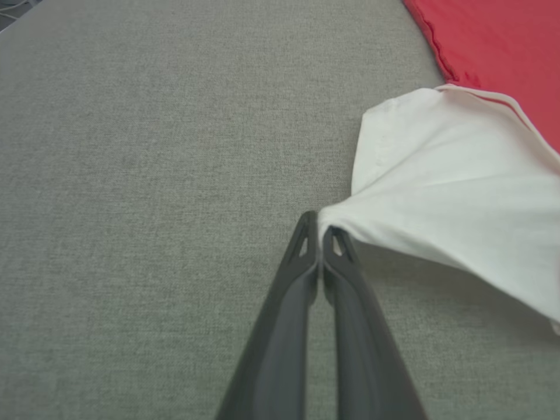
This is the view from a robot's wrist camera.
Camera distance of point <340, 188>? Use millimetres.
154 millimetres.
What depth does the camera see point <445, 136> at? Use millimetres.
147 millimetres.
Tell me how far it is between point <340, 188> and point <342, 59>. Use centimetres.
11 centimetres.
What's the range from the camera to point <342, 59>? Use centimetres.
20 centimetres.
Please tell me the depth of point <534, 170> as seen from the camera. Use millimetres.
128 millimetres.
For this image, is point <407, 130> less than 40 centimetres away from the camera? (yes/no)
Yes.
